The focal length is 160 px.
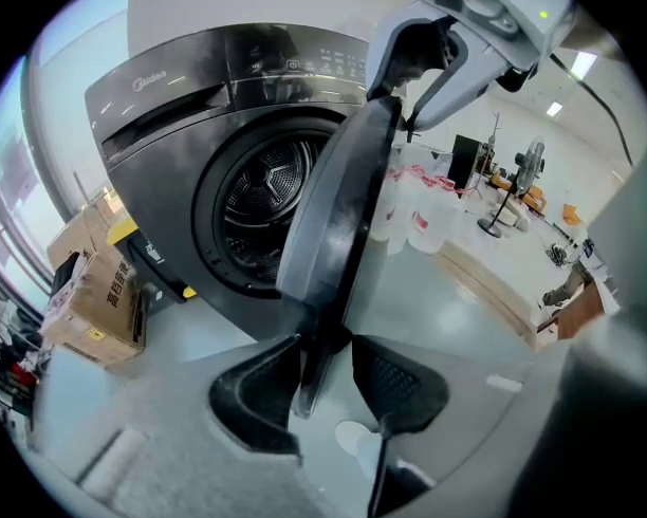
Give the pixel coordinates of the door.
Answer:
(333, 218)

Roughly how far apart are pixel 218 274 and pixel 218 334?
1.765 ft

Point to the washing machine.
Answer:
(168, 128)

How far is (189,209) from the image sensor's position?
0.673 feet

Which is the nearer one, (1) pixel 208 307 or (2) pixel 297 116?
(2) pixel 297 116

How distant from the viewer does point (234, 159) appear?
0.670ft

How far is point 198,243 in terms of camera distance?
25.0 cm

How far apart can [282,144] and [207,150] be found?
0.393ft

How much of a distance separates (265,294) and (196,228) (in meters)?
0.26

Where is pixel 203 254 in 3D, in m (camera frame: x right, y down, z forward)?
(-0.235, -0.010, 0.270)

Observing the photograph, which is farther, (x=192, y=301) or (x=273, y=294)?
(x=192, y=301)

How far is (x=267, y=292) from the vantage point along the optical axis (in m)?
0.44

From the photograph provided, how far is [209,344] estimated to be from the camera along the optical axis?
0.61m

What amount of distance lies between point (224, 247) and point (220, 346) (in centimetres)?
59.4

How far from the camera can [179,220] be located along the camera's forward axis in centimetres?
20.3

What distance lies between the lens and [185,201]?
194mm

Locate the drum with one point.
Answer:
(266, 192)

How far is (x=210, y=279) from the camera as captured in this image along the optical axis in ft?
1.00

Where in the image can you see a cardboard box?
[93, 299]

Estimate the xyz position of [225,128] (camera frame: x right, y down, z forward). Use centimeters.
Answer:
(-13.5, -18.0, 16.3)

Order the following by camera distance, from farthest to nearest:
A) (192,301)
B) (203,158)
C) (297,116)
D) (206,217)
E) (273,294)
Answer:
(192,301)
(273,294)
(206,217)
(297,116)
(203,158)
